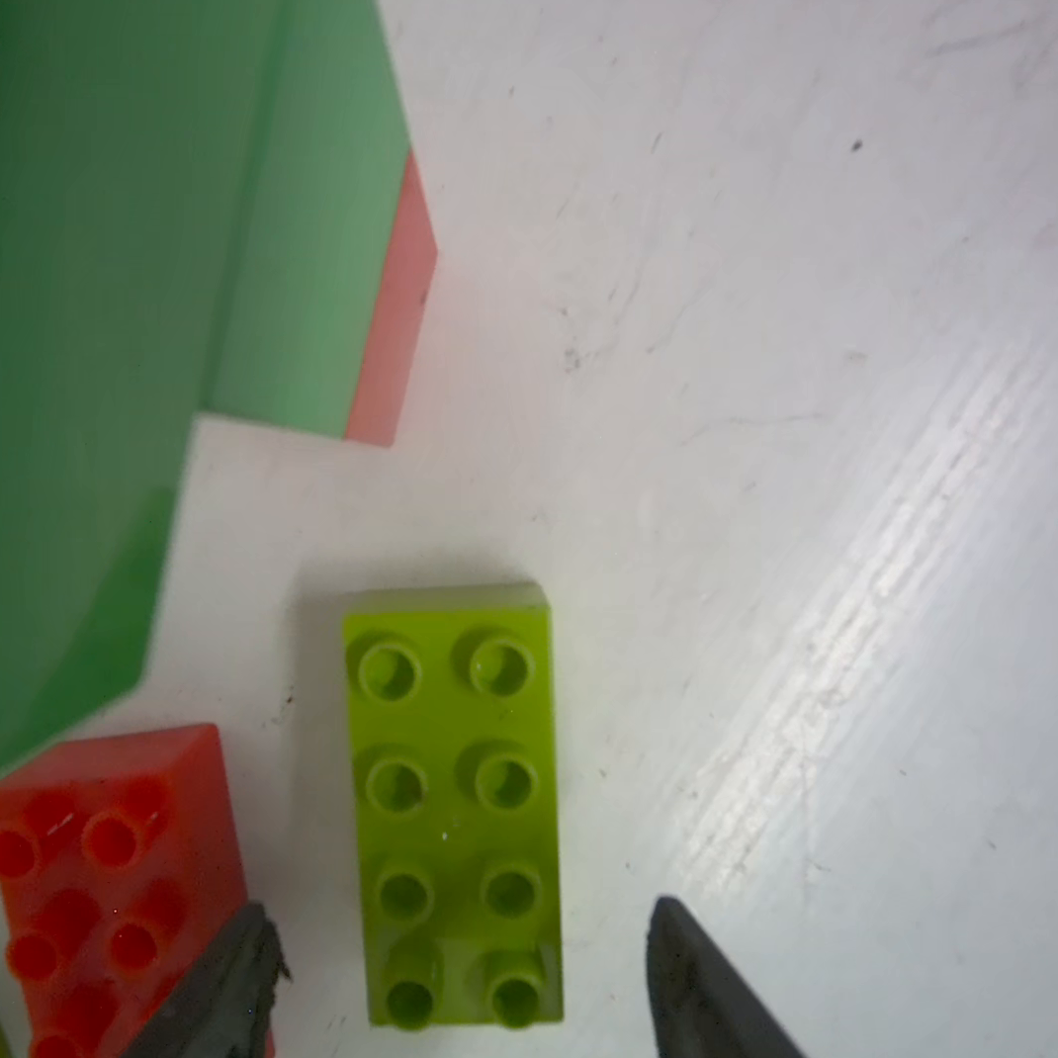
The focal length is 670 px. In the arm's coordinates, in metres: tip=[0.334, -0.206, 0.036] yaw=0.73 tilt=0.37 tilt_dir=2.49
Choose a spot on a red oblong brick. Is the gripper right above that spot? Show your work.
Red oblong brick: pixel (113, 876)
Going straight down, the gripper lands at: (471, 903)
Offset right in the image: about -0.058 m
Offset up in the image: about 0.001 m
Image right, in the arm's axes = (cos(yaw), sin(yaw)) = (cos(0.73), sin(0.73)) = (0.745, 0.667)
Image up, in the arm's axes = (-sin(yaw), cos(yaw)) = (-0.667, 0.745)
Move = offset right * image right + offset up * image up = -0.058 * (0.745, 0.667) + 0.001 * (-0.667, 0.745) = (-0.044, -0.038) m
New position = tip + move = (0.334, -0.206) + (-0.044, -0.038) = (0.290, -0.244) m
Length of the move = sqrt((-0.044)^2 + (-0.038)^2) = 0.058 m
Lined up (within 0.02 m)? 0.058 >= 0.02, so no
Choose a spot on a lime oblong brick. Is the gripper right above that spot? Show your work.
Lime oblong brick: pixel (454, 805)
Going straight down, the gripper lands at: (471, 903)
Offset right in the image: about -0.003 m
Offset up in the image: about 0.015 m
Image right, in the arm's axes = (cos(yaw), sin(yaw)) = (cos(0.73), sin(0.73)) = (0.745, 0.667)
Image up, in the arm's axes = (-sin(yaw), cos(yaw)) = (-0.667, 0.745)
Move = offset right * image right + offset up * image up = -0.003 * (0.745, 0.667) + 0.015 * (-0.667, 0.745) = (-0.012, 0.009) m
New position = tip + move = (0.334, -0.206) + (-0.012, 0.009) = (0.322, -0.197) m
Length of the move = sqrt((-0.012)^2 + 0.009^2) = 0.015 m
Lined up (within 0.02 m)? 0.015 < 0.02, so yes
